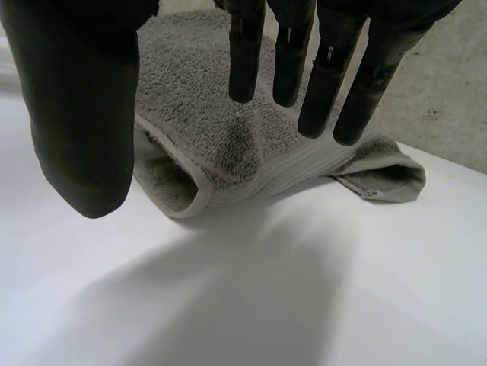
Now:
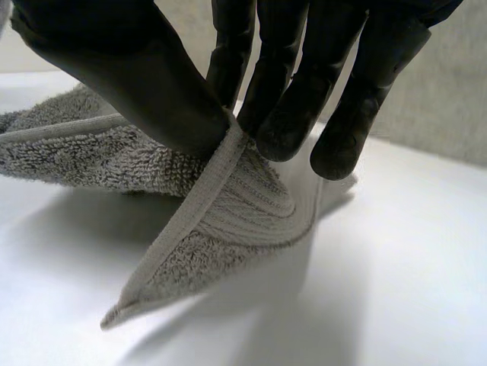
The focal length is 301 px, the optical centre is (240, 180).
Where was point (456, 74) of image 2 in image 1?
out of view
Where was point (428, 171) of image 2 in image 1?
out of view
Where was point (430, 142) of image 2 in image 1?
out of view
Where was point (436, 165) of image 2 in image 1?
out of view
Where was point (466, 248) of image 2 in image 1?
out of view
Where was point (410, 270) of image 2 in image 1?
out of view
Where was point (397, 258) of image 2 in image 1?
out of view
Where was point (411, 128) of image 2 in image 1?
[467, 144]
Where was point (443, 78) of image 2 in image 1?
out of view
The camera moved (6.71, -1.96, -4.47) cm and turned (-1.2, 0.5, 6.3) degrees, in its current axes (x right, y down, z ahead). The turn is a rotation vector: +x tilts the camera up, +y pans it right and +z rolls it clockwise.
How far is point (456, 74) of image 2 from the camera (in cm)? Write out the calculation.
Match in image 1: out of view, so can't triangulate
Depth by eye ≈ 55.1 cm
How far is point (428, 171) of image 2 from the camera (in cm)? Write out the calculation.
Match in image 1: out of view, so can't triangulate
Depth by eye ≈ 48.5 cm
